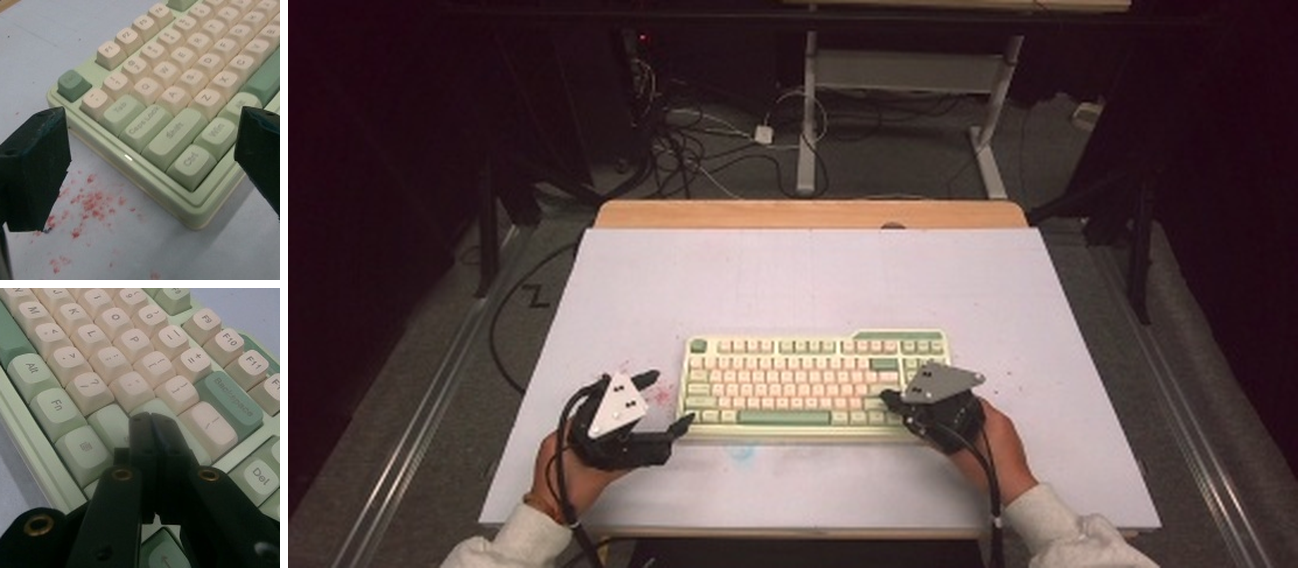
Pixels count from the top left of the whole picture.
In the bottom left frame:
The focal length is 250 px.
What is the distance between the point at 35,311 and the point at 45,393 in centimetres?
5.4

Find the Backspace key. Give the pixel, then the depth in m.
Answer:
(230,402), 0.128 m

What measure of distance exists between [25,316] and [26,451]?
7.4 cm

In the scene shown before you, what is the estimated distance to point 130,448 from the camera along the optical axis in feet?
0.268

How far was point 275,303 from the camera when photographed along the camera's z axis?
0.261 metres

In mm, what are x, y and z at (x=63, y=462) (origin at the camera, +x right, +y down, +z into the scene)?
(-33, 15, 106)

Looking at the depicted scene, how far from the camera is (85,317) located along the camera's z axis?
139 millimetres

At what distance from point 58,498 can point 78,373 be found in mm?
58

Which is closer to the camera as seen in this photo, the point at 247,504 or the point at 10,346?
the point at 247,504

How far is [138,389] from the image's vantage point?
12.2cm

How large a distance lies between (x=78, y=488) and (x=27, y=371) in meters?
0.058

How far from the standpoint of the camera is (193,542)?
0.071m

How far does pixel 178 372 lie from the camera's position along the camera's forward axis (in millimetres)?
137

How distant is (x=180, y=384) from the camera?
0.130 meters

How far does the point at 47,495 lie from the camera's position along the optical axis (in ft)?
0.349

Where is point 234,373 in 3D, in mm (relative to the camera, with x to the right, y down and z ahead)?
(52, -30, 142)

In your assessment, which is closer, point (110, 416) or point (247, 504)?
point (247, 504)
